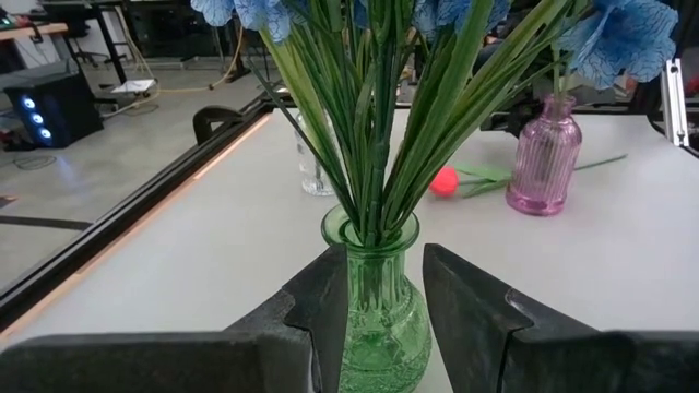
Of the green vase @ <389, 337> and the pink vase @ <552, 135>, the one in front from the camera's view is the green vase.
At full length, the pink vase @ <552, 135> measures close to 127 mm.
